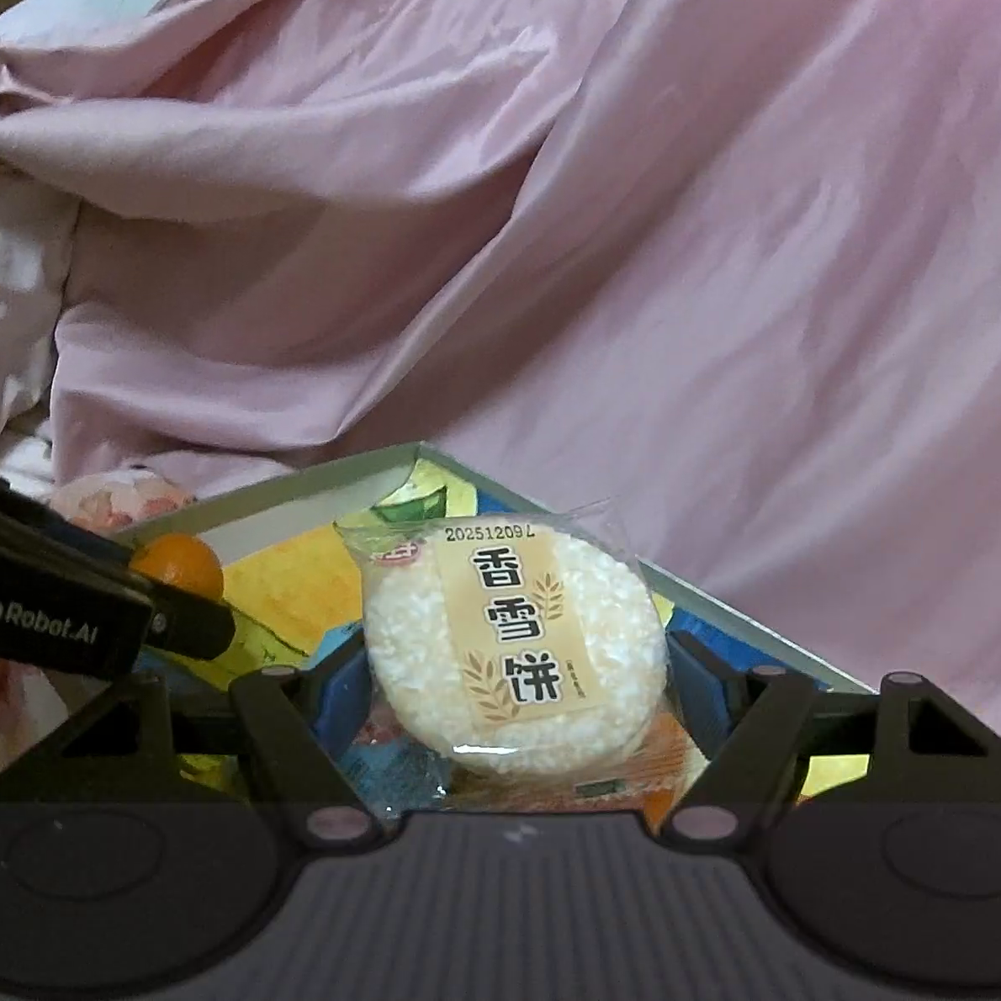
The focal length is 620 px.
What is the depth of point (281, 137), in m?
0.228
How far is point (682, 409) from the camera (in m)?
0.382
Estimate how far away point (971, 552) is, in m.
0.338
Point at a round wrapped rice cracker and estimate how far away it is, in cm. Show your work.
Pixel: (514, 653)
Endpoints: (369, 655), (664, 640)
Size in the image = √((664 - 369)² + (655 - 640)²) = 295 px
Actual size ≈ 6.2 cm
Distance = focal length · actual size / size in the image = 620 · 6.2 / 295 = 13.0 cm
